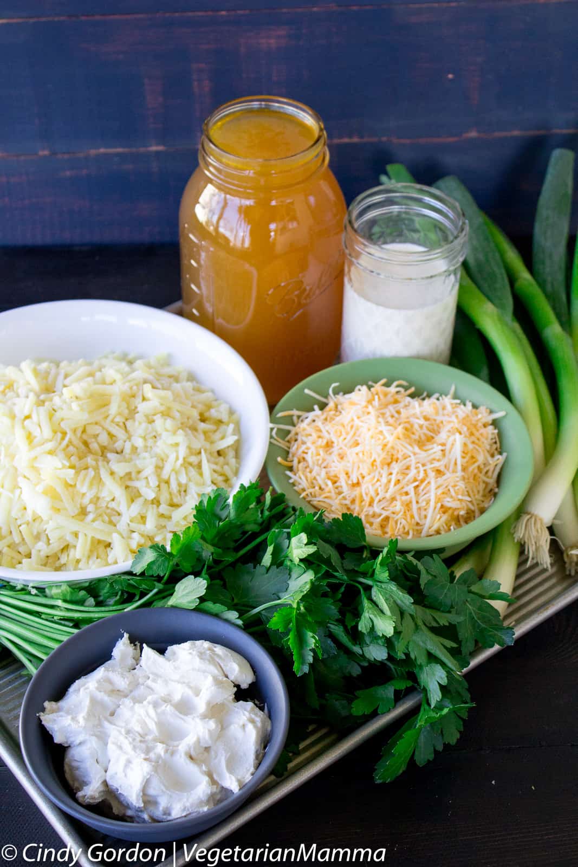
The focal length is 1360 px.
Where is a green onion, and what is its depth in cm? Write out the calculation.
Position in the image: (506, 359)
Opposite edges: (463, 269), (543, 468)
Span in pixels = √((543 − 463)² + (468 − 269)²) = 214 px
Physical span ≈ 14.5 cm
Depth = focal length × physical span ÷ span in pixels = 1360 × 14.5 ÷ 214 = 92.1 cm
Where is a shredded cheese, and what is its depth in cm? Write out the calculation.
Position in the image: (395, 459)
Opposite edges: (272, 439), (499, 470)
Span in pixels = √((499 − 272)² + (470 − 439)²) = 229 px
Physical span ≈ 14.1 cm
Depth = focal length × physical span ÷ span in pixels = 1360 × 14.1 ÷ 229 = 83.7 cm
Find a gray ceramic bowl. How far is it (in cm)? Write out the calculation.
Position in the image: (101, 652)
Opposite edges: (20, 741), (280, 673)
Span in pixels = √((280 − 20)² + (741 − 673)²) = 269 px
Physical span ≈ 14.3 cm
Depth = focal length × physical span ÷ span in pixels = 1360 × 14.3 ÷ 269 = 72.3 cm
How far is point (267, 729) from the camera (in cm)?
71.2
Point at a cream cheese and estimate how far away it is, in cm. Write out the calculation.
Position in the image: (160, 731)
Opposite edges: (57, 743), (265, 713)
Span in pixels = √((265 − 57)² + (743 − 713)²) = 210 px
Physical span ≈ 10.8 cm
Depth = focal length × physical span ÷ span in pixels = 1360 × 10.8 ÷ 210 = 69.9 cm
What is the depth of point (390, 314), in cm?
88.5
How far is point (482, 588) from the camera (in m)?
0.757
